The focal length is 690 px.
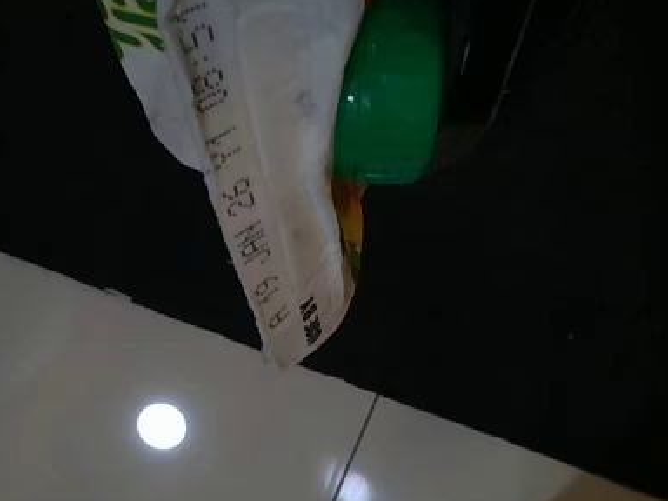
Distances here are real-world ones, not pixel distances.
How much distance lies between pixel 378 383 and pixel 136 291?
26.2cm

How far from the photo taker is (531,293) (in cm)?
71.8

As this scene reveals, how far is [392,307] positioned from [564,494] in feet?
0.897

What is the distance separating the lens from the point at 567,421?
738 millimetres

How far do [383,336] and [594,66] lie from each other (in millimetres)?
332

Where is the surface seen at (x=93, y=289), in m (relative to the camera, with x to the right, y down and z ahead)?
(-0.238, 0.039, 0.665)

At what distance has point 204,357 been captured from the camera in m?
0.687

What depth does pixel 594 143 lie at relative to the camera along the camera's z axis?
68.9 cm

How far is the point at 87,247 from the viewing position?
658 millimetres

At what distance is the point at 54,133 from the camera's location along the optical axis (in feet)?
2.086

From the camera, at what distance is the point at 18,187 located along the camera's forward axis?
642 mm

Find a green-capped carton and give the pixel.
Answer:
(254,120)

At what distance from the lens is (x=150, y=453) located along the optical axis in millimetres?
697

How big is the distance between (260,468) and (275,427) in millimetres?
49

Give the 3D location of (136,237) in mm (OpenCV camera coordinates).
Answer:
(-193, -13, 661)
